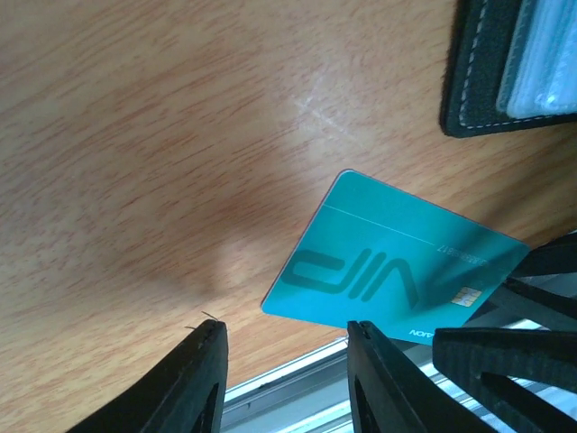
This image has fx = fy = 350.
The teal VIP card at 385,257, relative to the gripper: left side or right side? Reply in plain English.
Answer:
The teal VIP card at 385,257 lies to the gripper's right.
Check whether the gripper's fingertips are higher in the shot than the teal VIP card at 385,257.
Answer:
No.
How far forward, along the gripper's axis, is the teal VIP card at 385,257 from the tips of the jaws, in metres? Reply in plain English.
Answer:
The remaining forward travel before the fingers are even with the teal VIP card at 385,257 is 0.025 m.
